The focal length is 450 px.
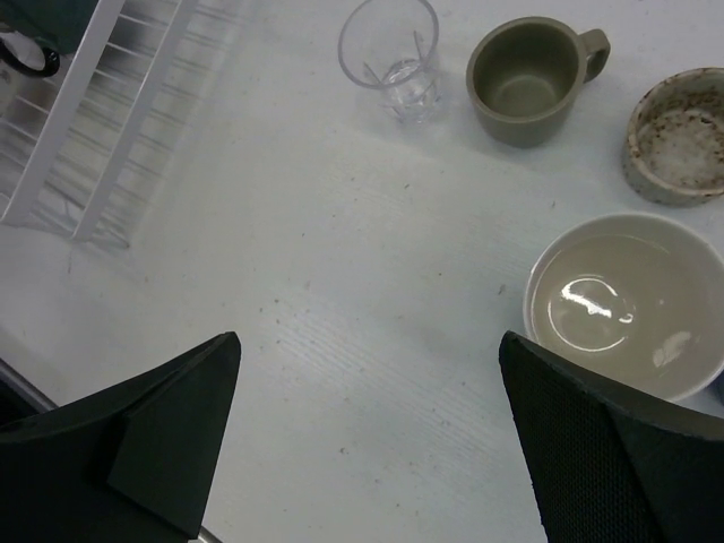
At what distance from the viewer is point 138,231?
0.402 meters

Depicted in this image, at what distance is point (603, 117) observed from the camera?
28.7cm

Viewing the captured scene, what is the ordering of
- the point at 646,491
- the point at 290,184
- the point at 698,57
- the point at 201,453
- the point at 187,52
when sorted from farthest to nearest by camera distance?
the point at 187,52, the point at 290,184, the point at 698,57, the point at 201,453, the point at 646,491

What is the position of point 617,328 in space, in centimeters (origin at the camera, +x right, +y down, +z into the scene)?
(15.1, 3.1, 27.1)

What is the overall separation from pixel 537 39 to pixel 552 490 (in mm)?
262

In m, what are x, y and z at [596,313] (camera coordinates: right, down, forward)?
(0.140, 0.022, 0.275)

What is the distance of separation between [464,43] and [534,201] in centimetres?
13.0

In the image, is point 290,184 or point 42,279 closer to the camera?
point 290,184

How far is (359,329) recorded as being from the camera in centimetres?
32.5

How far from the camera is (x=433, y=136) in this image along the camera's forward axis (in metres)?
0.323

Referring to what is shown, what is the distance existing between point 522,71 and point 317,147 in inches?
6.24

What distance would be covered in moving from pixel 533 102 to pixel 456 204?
0.085 meters

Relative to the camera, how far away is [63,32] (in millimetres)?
380

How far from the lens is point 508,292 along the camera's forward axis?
29.5 centimetres

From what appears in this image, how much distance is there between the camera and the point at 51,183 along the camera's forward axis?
1.458 feet

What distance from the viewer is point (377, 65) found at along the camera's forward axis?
31.7 centimetres

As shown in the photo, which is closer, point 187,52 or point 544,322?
point 544,322

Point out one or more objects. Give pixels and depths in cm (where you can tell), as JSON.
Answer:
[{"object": "clear glass", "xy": [390, 51]}, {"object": "olive mug", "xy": [526, 79], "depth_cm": 29.9}, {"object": "cream cup", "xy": [628, 307], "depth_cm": 26.9}, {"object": "speckled cup", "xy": [679, 136], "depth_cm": 26.5}]
